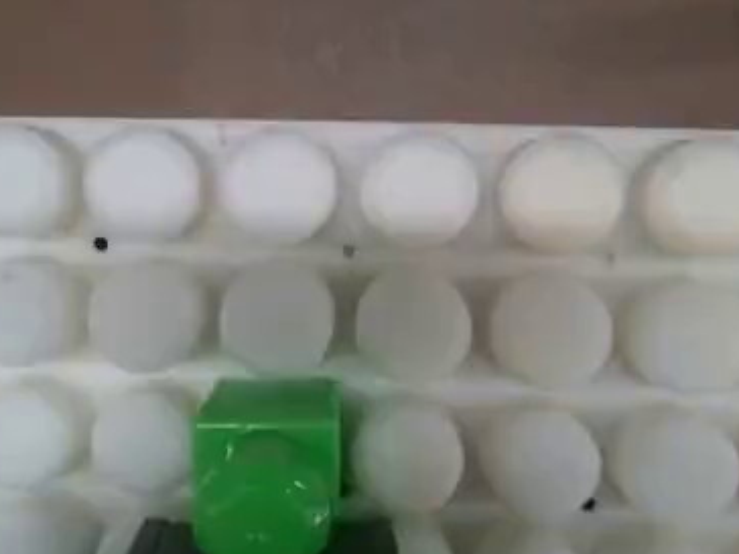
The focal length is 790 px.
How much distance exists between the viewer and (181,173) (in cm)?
17.6

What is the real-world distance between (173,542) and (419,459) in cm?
6.9

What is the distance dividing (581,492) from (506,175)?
0.075 m

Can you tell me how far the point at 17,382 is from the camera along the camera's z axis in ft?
0.624

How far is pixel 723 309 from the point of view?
7.06 inches

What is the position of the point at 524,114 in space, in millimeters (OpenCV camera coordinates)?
(40, -42, 211)

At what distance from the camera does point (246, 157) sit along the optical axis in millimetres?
176

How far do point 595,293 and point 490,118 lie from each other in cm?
5.7

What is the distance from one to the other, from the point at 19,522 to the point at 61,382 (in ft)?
0.120

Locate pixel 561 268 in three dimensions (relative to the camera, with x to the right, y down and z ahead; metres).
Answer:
(0.044, -0.002, 0.184)

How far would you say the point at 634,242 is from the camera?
7.24 inches

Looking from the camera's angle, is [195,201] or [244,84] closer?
[195,201]

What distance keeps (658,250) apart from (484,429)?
5.8cm

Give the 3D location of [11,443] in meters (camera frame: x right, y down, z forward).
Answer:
(-0.088, 0.041, 0.185)

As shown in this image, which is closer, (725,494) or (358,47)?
(725,494)

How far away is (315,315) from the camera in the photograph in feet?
0.593

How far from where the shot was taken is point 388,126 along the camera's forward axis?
0.621 feet

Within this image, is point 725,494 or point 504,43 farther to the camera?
point 504,43

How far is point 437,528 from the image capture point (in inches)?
7.54

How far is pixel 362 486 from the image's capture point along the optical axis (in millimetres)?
187

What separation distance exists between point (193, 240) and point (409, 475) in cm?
7.6
